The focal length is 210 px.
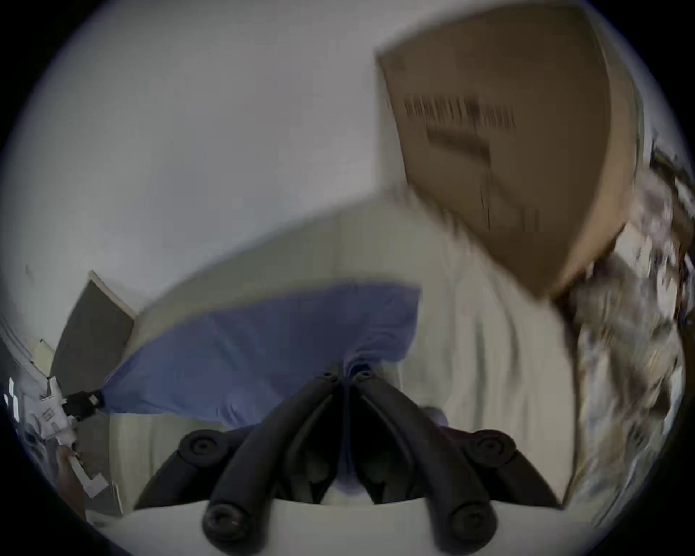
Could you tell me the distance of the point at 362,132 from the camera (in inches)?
21.20

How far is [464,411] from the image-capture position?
0.616 feet

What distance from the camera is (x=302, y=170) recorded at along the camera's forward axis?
23.03 inches

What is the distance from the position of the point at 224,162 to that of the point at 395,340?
2.164 ft

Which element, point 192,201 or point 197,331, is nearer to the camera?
point 197,331

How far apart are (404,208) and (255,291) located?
1.375 feet

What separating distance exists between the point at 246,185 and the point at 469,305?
0.68m

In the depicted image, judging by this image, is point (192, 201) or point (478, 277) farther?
point (192, 201)

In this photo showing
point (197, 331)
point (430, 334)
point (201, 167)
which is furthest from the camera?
point (201, 167)

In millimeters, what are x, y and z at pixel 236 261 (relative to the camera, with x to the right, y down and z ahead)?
(-348, -53, 583)

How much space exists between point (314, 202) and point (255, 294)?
1.263ft

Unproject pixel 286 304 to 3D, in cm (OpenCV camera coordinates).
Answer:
(-11.6, 4.9, 37.7)

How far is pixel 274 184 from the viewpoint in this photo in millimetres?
590

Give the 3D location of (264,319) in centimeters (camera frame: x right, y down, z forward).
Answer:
(-15.8, 7.8, 36.5)

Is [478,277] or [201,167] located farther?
[201,167]

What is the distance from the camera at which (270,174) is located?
1.852 feet

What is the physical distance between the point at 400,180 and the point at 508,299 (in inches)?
20.23

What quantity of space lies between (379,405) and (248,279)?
50.7 centimetres

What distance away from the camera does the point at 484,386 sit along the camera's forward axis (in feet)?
0.65

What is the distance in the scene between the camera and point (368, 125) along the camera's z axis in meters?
0.52

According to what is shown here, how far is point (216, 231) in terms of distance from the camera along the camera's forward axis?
638 mm

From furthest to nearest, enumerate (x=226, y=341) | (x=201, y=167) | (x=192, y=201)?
1. (x=192, y=201)
2. (x=201, y=167)
3. (x=226, y=341)

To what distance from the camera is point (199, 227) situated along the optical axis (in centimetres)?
60.5
